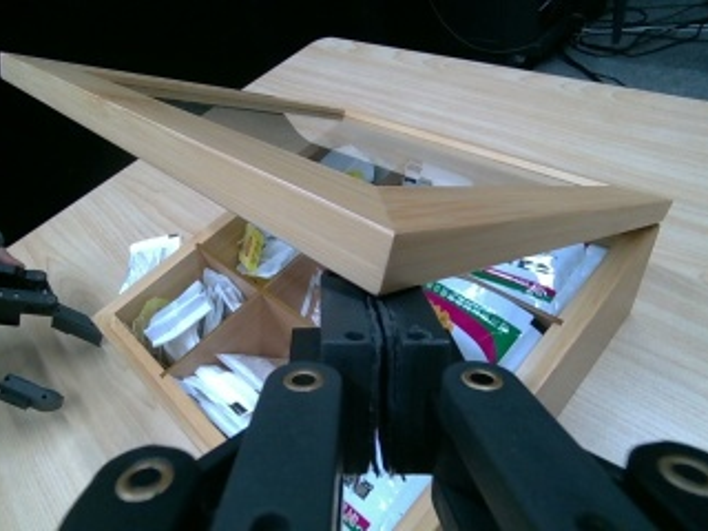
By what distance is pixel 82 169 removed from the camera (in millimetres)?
951

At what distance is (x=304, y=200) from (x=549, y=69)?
1863mm

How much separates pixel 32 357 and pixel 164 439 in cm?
16.4

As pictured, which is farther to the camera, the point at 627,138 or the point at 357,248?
the point at 627,138

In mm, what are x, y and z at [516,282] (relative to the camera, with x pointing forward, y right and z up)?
(248, 82, -8)

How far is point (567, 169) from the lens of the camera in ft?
1.30

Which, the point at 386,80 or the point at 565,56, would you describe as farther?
the point at 565,56

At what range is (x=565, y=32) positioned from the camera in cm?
172.1

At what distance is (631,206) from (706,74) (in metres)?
1.70

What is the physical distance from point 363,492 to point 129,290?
0.628 ft

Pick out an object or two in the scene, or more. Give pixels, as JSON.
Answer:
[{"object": "glass-paned lid", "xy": [299, 200]}]

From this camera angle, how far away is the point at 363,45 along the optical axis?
634 mm

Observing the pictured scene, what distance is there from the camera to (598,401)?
0.27m

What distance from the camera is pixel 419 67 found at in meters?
0.56

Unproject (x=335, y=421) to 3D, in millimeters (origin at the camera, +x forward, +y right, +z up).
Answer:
(60, -2, -20)

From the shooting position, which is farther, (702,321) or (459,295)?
(702,321)

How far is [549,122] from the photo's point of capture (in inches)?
17.39

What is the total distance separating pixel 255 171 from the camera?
4.19 inches
